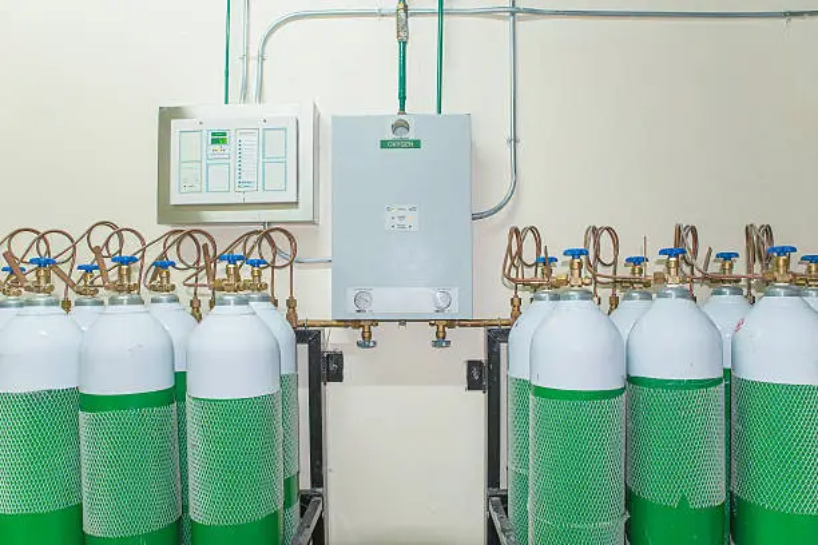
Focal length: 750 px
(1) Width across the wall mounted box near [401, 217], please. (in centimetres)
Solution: 40.0 centimetres
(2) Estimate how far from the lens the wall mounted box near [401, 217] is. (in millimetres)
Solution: 2199 millimetres
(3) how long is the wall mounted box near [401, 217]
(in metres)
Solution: 0.588 metres
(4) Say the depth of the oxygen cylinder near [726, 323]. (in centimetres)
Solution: 188.1 centimetres
